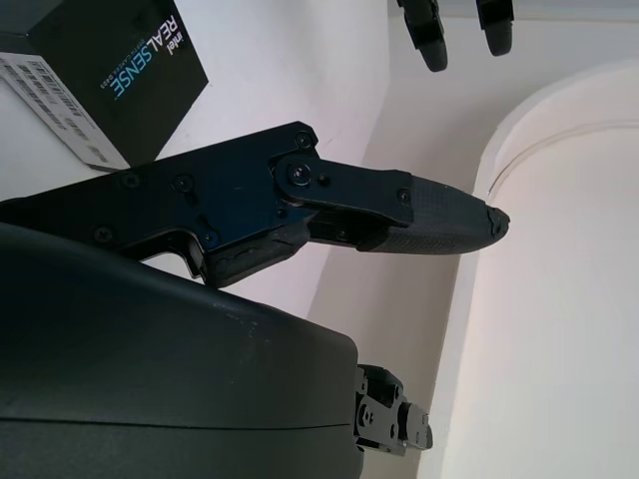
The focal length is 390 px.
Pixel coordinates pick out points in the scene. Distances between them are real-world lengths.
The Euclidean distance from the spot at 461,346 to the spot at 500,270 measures thirty-five centimetres.
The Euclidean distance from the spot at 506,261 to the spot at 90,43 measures one hundred five centimetres.
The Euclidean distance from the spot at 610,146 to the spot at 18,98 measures one hundred thirty-four centimetres.
